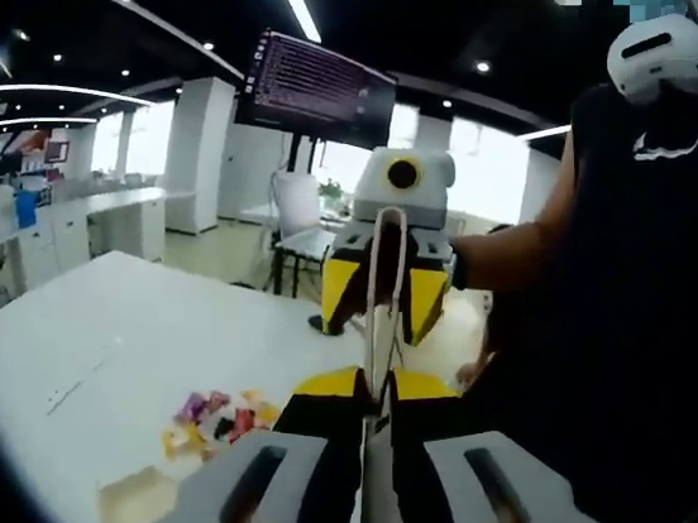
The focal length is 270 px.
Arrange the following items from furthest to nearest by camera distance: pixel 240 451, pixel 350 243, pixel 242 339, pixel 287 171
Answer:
pixel 287 171 → pixel 242 339 → pixel 350 243 → pixel 240 451

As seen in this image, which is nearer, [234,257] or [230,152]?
[234,257]

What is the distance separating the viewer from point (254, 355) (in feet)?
1.84

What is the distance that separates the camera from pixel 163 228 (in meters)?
2.77

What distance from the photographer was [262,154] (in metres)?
4.33

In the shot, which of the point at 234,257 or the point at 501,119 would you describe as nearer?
the point at 234,257

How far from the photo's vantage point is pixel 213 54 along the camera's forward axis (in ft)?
7.78

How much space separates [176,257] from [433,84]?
413.3 cm

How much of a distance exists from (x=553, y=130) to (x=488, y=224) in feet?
6.74

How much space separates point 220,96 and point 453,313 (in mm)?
4605

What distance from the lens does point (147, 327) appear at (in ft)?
1.76

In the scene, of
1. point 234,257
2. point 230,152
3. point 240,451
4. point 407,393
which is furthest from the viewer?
point 230,152

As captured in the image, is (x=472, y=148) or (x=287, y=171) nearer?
(x=287, y=171)

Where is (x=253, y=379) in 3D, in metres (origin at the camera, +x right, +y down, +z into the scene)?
(-0.200, 0.242, 0.488)

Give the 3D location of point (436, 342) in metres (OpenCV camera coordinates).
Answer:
(0.751, 0.713, 2.159)

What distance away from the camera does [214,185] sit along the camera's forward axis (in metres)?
3.93

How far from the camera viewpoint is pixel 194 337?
564 mm

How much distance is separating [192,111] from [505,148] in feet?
17.64

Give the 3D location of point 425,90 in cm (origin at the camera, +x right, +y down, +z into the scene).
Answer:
(106.7, -250.6, 321.1)

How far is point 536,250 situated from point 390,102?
892 millimetres

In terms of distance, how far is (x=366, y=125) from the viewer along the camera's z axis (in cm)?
90.3

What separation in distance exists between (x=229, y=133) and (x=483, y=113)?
4658 millimetres

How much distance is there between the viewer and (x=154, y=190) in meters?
3.04
